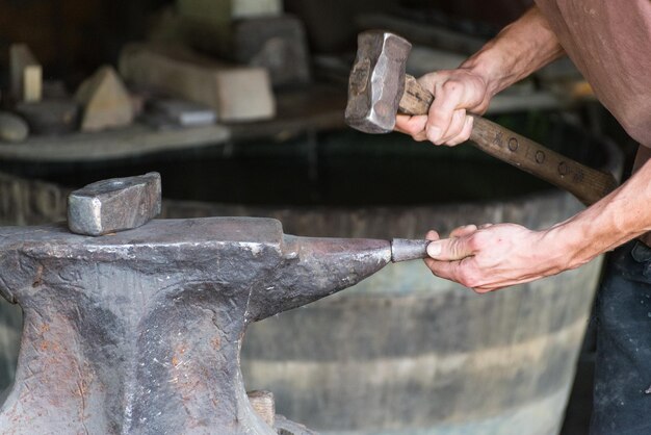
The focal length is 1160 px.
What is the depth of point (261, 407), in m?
1.829
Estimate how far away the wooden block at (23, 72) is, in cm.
398.7
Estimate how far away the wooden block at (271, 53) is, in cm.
441.0
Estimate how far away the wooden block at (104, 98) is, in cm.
378.5
